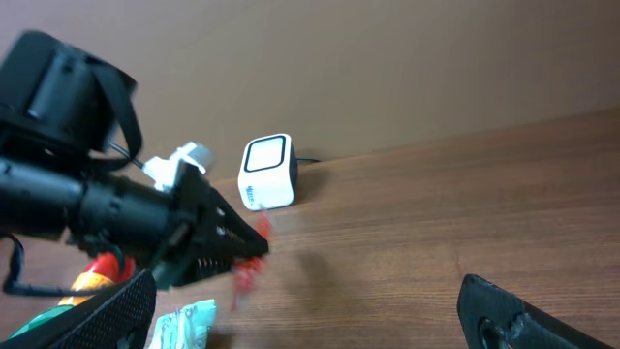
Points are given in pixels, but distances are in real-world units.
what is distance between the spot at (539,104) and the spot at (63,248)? roughly 911 millimeters
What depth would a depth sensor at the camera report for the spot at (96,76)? roughly 195 millimeters
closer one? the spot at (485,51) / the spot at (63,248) the spot at (485,51)
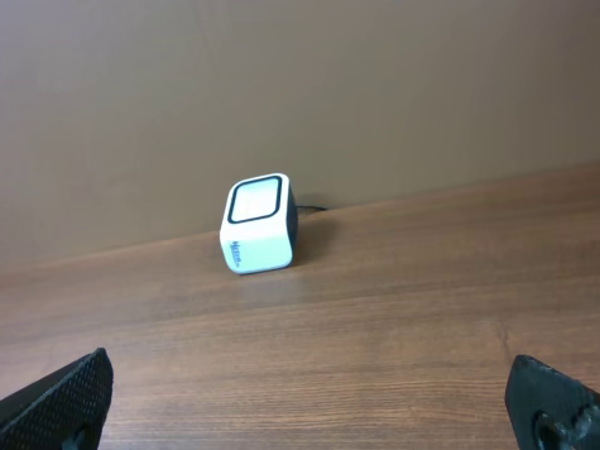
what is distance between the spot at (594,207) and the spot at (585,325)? roughly 200 millimeters
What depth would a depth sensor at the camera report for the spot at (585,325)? roughly 310 millimeters
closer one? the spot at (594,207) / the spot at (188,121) the spot at (594,207)
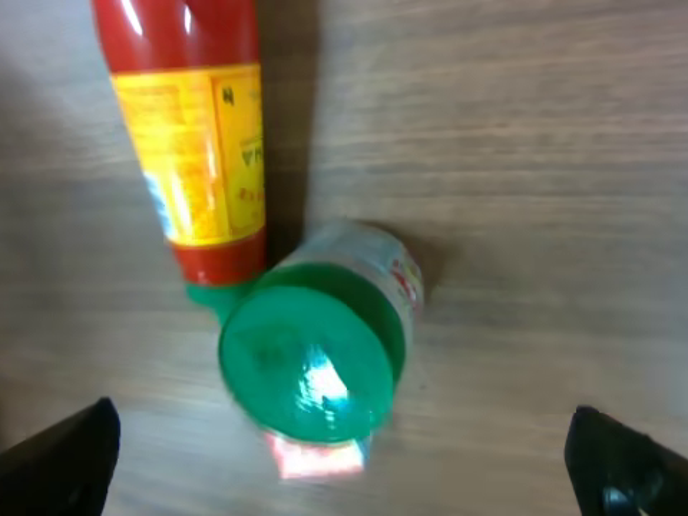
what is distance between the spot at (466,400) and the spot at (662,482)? roughly 183 millimeters
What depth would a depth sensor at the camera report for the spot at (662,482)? roughly 67 millimeters
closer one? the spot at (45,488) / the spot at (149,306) the spot at (45,488)
